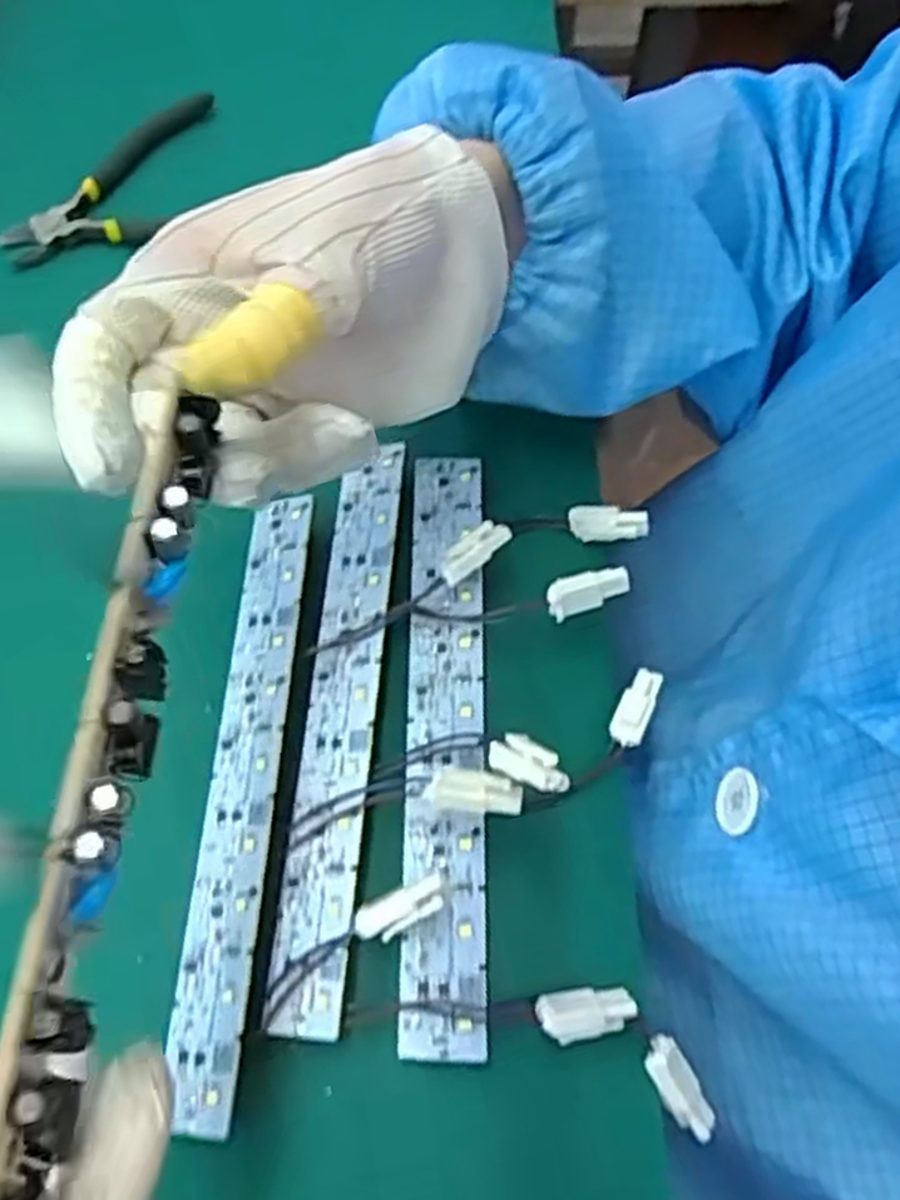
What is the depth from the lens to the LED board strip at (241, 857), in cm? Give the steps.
Opposite edges: (282, 502), (191, 1138)
Real span parallel to the image plane ≈ 19.9 cm
Span in the image = √((282 - 191)² + (1138 - 502)²) = 642 px
Focal length ≈ 950 px
Distance = focal length · real span / span in the image = 950 · 19.9 / 642 = 29.4 cm
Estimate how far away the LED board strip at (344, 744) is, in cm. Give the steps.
Opposite edges: (370, 465), (299, 1042)
Real span parallel to the image plane ≈ 18.7 cm
Span in the image = √((370 - 299)² + (1042 - 465)²) = 581 px
Distance = focal length · real span / span in the image = 950 · 18.7 / 581 = 30.6 cm
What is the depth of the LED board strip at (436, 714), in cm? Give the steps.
Opposite edges: (443, 456), (443, 1062)
Real span parallel to the image plane ≈ 19.4 cm
Span in the image = 1062 - 456 = 606 px
Distance = focal length · real span / span in the image = 950 · 19.4 / 606 = 30.4 cm
